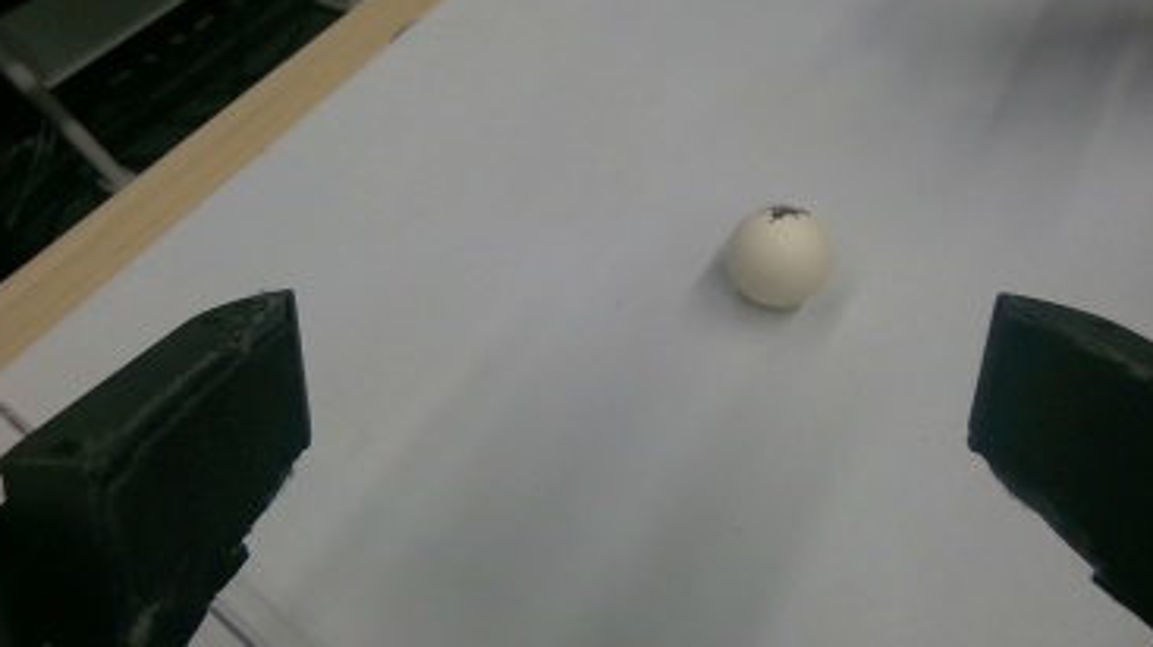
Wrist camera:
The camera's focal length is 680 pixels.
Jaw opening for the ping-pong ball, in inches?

Somewhere near 1.5 inches.

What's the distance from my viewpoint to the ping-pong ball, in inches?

Estimated at 10.0 inches.

